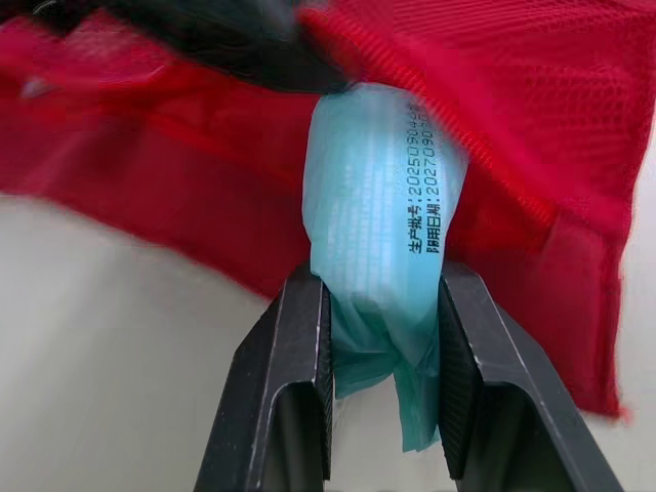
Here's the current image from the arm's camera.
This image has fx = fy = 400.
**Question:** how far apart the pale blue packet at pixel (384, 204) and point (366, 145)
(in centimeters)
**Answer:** 1.5 centimeters

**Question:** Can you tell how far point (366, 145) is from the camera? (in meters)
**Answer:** 0.081 meters

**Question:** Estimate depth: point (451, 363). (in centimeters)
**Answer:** 6.4 centimeters

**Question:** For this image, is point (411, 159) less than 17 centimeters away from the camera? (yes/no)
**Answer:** Yes

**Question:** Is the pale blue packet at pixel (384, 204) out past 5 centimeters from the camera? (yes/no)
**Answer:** Yes

